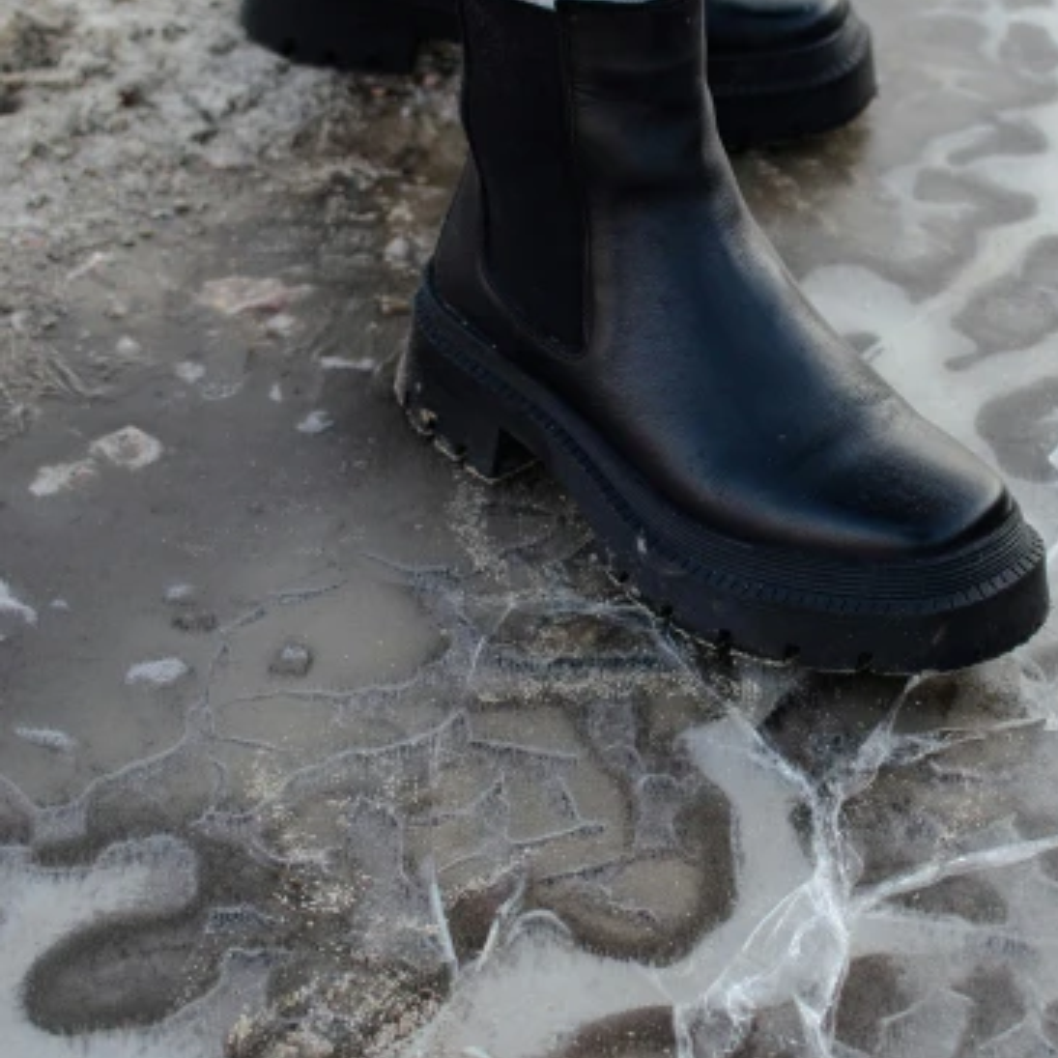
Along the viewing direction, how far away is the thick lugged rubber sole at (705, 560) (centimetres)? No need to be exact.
roughly 139 cm
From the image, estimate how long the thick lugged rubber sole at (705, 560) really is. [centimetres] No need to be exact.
roughly 28 cm
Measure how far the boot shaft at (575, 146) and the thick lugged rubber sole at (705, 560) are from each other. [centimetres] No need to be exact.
roughly 18 cm
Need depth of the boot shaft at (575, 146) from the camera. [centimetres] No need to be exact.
roughly 139 cm
